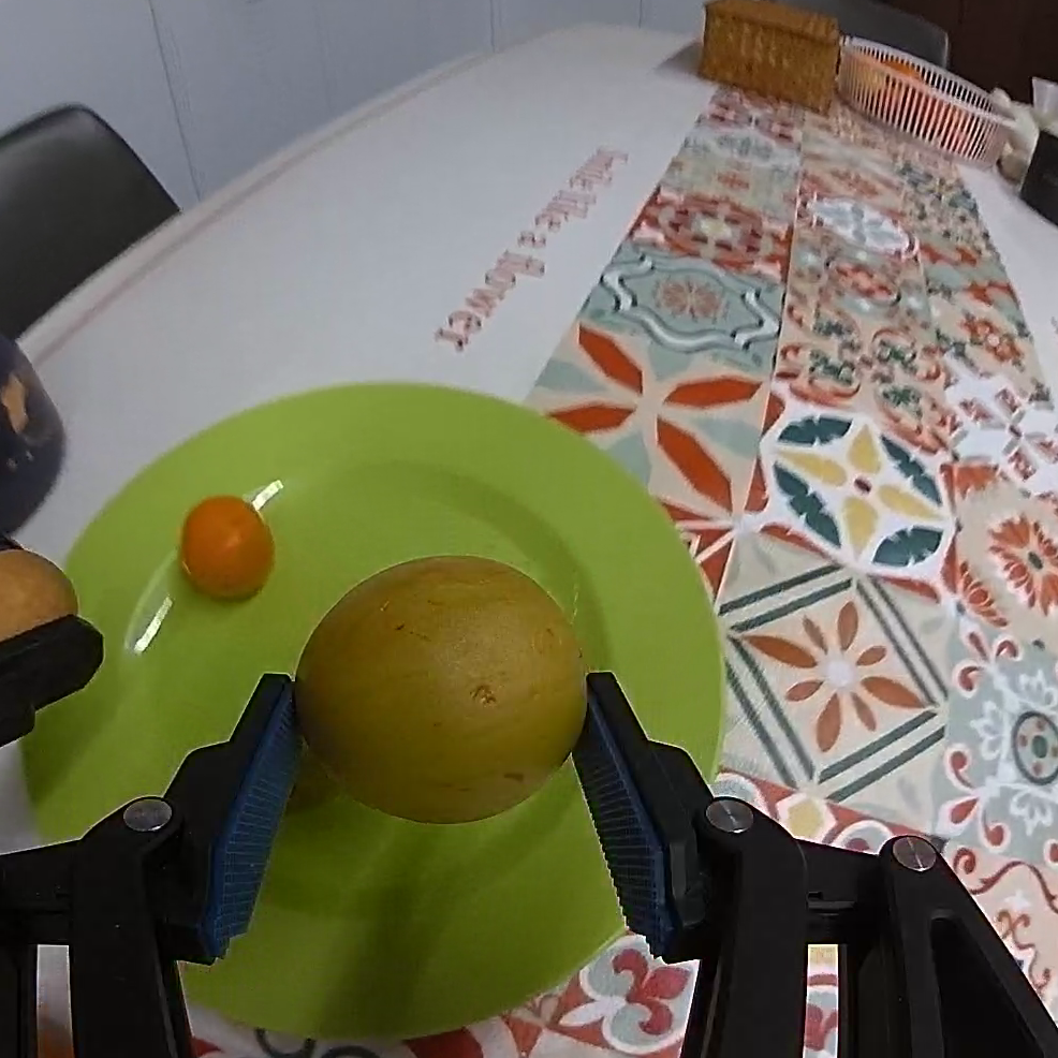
From the camera's viewpoint, the closer of the green plate and the green fruit is the green fruit.
Width-wise, the green fruit comes in at 5.0 cm.
